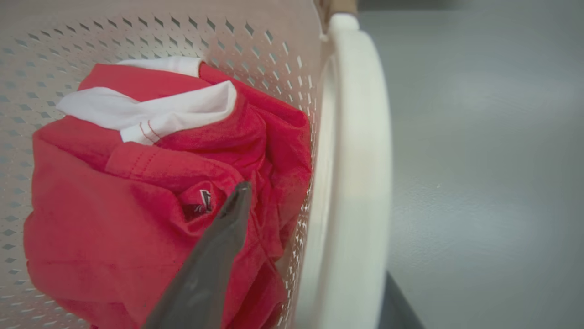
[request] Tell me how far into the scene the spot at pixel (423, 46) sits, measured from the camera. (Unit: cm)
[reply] 21.5 cm
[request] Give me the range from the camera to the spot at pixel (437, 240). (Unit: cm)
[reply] 18.2 cm
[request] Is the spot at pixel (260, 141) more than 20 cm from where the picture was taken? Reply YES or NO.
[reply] NO
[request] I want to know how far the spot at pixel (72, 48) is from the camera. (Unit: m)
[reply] 0.166 m
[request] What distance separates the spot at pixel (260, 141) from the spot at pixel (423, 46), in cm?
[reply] 19.5 cm
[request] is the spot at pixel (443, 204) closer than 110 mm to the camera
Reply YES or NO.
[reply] NO
